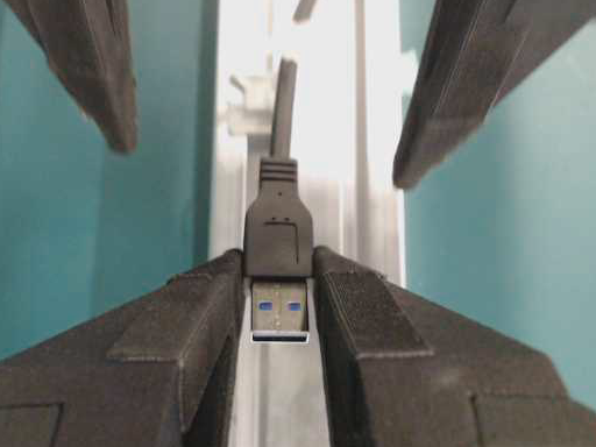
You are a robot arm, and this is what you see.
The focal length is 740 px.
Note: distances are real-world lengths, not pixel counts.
Now find how far the spot at pixel (496, 128) is from the spot at pixel (18, 203).
16.9 cm

What's the range from the camera to the spot at pixel (590, 370)?
23.4 cm

Give me the range from the camera to the spot at pixel (298, 419).
21.8 cm

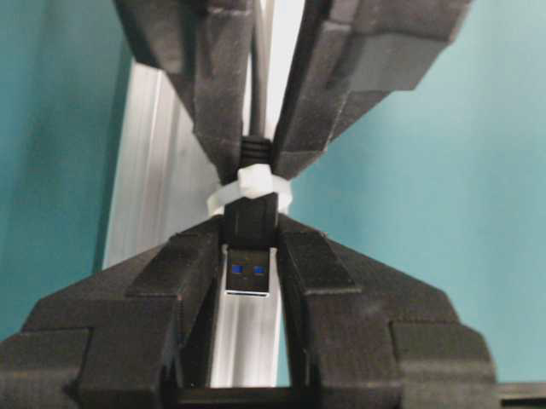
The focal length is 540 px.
Now find how far the spot at pixel (159, 336) is from the spot at pixel (198, 152).
12.3 cm

What's the range from the camera to the spot at pixel (75, 34)?
21.9 cm

Give me the range from the camera to the spot at pixel (198, 152).
19.4 cm

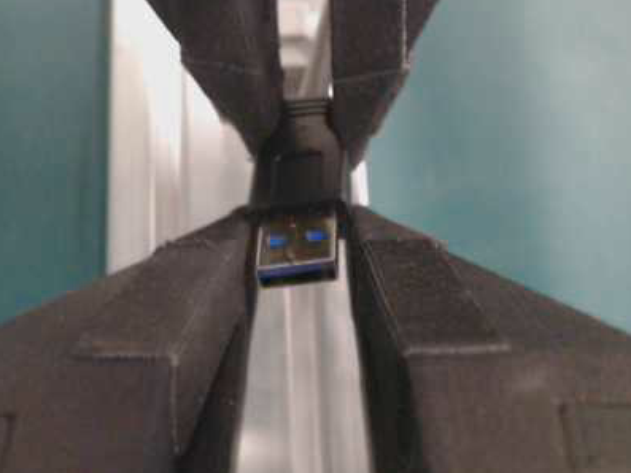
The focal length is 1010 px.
Now find how far the spot at pixel (26, 256) is from the spot at pixel (277, 351).
7.4 cm

What's the range from the camera to the spot at pixel (277, 351)?
22.5 cm

Give me the range from the camera to the spot at pixel (26, 256).
25.6 cm

